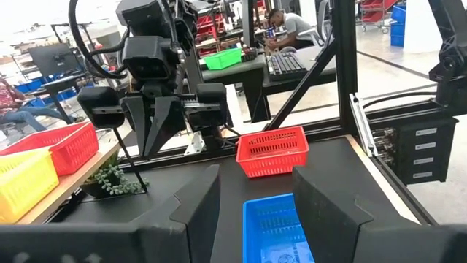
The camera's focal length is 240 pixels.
Starting at the middle of the photo, does the path to the yellow basket located at (28, 174) head away from or towards the left border?
Answer:
Towards
Suppose the yellow basket located at (28, 174) and a cup placed at the exact middle of the image trade positions. Which way does the cup travel, left or right?
Answer:
Left
